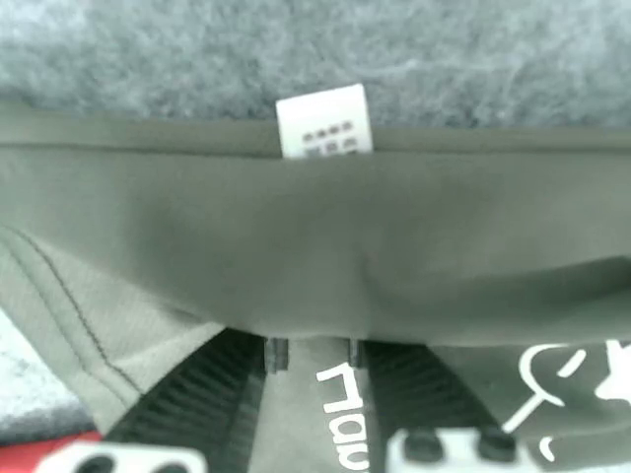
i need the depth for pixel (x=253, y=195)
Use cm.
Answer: Looks like 9.3 centimeters.
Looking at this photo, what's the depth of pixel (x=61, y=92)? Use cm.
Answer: Looks like 9.2 centimeters.
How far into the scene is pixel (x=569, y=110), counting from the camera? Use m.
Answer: It's about 0.097 meters away.
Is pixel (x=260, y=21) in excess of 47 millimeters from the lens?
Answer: yes
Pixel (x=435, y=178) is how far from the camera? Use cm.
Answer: Roughly 9.0 centimeters from the viewpoint.
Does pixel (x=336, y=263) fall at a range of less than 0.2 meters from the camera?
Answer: yes
